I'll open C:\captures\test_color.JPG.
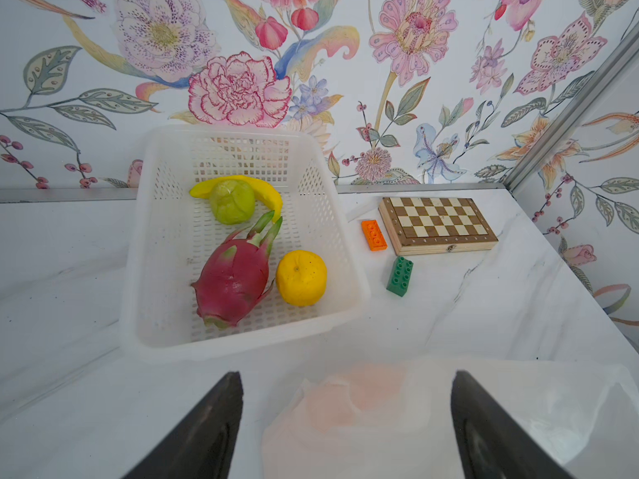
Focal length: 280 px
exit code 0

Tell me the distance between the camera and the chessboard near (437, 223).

Around 560 mm

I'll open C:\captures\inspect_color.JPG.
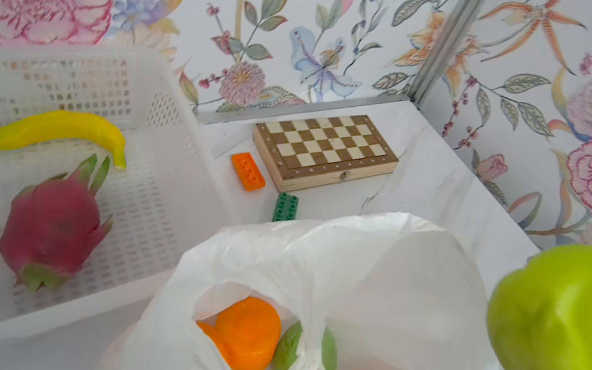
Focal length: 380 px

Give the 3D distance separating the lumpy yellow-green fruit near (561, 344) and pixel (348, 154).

Around 526 mm

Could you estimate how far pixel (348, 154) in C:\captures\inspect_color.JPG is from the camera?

Around 660 mm

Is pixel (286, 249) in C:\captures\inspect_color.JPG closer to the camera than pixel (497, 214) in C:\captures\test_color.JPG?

Yes

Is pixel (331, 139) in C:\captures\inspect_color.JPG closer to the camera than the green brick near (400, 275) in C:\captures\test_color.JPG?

No

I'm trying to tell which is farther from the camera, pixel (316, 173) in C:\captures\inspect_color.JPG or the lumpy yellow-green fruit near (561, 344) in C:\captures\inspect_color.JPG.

Pixel (316, 173) in C:\captures\inspect_color.JPG

